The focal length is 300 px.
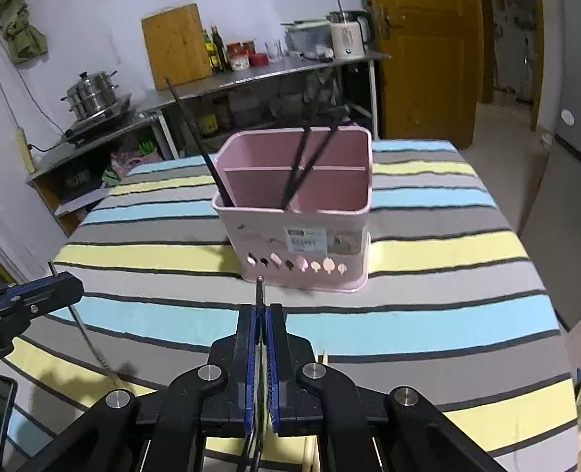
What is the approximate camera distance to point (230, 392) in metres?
0.071

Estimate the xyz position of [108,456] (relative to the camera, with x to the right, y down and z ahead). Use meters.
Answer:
(-0.038, 0.048, 0.041)

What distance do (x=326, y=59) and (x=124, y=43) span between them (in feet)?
3.519

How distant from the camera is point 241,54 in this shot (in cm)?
132.3

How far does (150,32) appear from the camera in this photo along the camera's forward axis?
3.794 feet

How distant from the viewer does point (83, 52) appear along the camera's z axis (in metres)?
1.083

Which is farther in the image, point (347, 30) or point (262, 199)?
point (347, 30)

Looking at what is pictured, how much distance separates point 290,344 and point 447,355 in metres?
0.215

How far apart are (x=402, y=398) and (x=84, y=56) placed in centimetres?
185.1

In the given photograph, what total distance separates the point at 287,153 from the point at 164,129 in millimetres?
1043

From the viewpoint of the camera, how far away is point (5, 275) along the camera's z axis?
33.32 inches

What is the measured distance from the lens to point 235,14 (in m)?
1.247

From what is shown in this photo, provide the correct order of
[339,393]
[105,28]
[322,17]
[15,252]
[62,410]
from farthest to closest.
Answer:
[322,17], [105,28], [15,252], [62,410], [339,393]

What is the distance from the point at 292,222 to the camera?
258mm

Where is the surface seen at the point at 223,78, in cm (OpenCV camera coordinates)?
(-29.8, -75.0, 122.9)

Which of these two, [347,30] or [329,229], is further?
[347,30]

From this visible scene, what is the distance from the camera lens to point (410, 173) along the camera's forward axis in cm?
45.6

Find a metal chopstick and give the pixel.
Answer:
(260, 290)
